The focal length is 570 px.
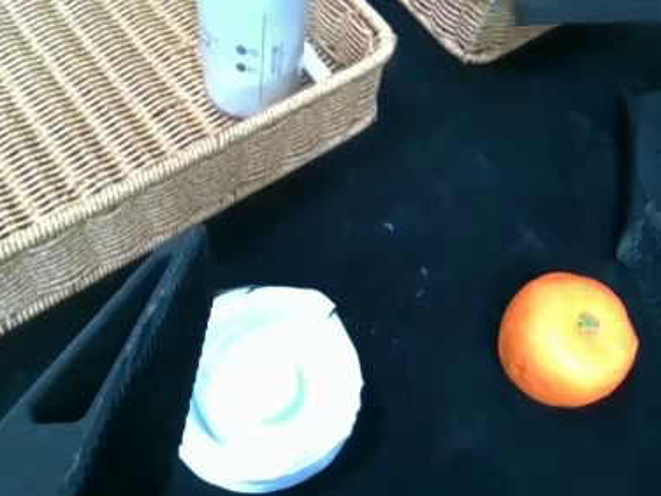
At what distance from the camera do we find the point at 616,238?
0.379 m

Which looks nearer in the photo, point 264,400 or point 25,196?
point 264,400

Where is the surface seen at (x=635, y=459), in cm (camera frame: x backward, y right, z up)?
(-30.8, 17.4, -12.1)

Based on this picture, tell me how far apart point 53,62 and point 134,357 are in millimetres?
368

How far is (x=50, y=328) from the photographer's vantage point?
0.322 m

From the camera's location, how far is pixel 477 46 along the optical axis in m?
0.436

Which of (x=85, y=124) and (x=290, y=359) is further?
(x=85, y=124)

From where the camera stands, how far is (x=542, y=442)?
309 millimetres

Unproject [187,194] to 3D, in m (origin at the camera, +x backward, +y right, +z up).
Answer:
(-0.328, -0.080, 0.030)

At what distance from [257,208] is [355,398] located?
0.142 metres

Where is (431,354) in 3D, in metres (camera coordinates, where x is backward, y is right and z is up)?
(-0.330, 0.060, -0.063)

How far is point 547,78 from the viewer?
0.447 m

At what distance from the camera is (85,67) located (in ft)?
1.292

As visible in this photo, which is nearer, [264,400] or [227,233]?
[264,400]

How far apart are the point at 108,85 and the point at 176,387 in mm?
339

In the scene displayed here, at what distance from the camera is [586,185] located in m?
0.398

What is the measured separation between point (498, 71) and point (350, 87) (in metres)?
0.157

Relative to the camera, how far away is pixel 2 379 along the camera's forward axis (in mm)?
308

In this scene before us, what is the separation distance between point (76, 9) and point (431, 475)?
0.389m

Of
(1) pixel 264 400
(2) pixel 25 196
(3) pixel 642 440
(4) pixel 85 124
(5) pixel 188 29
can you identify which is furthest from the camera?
(5) pixel 188 29

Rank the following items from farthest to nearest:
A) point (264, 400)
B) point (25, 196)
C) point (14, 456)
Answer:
point (25, 196) → point (264, 400) → point (14, 456)

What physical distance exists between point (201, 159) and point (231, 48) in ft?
0.223

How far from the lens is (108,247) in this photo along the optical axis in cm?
32.1
